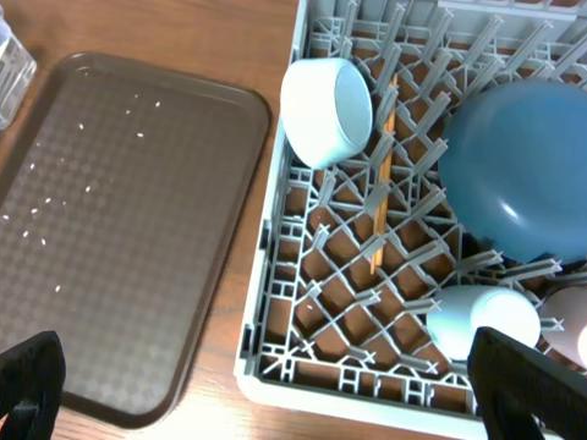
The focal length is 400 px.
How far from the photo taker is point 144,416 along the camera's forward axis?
0.399 metres

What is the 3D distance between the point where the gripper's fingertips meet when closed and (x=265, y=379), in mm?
336

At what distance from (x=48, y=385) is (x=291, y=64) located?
0.378 m

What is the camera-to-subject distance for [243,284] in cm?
44.3

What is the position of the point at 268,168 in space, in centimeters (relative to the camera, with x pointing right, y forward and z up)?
(-3.1, 48.1, 6.3)

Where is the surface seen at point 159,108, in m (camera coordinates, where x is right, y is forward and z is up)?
(-0.172, 0.498, 0.144)

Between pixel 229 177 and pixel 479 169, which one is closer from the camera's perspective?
pixel 479 169

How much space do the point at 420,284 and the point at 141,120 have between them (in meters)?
0.391

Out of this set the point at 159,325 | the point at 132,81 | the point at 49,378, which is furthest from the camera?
the point at 132,81

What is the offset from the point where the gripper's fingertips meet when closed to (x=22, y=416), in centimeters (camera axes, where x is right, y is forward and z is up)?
(-5.0, -1.7, -0.6)

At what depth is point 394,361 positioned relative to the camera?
42.4 cm

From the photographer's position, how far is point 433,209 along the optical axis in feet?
1.529

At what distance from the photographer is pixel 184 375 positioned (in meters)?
0.409

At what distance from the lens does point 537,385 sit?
0.250ft

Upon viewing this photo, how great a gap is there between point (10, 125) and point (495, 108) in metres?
0.572

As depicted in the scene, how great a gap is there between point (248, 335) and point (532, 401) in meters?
0.313

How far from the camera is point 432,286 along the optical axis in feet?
1.466

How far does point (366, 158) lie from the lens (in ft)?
1.560

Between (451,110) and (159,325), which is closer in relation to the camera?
(159,325)

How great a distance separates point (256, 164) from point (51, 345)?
0.403 meters

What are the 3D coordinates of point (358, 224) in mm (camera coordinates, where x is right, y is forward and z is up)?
(74, 459, -5)

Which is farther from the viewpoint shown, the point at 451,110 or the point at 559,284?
the point at 451,110

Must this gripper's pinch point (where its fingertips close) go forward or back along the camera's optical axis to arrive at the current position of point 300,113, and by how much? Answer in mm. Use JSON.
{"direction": "forward", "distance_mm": 285}

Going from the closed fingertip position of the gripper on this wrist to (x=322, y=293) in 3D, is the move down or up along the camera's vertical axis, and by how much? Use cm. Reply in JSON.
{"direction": "down", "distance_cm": 4.7}

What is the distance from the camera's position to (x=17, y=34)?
528 millimetres

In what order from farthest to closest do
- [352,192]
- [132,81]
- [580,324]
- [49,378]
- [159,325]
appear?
[132,81] → [352,192] → [159,325] → [580,324] → [49,378]

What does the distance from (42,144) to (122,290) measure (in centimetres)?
22.0
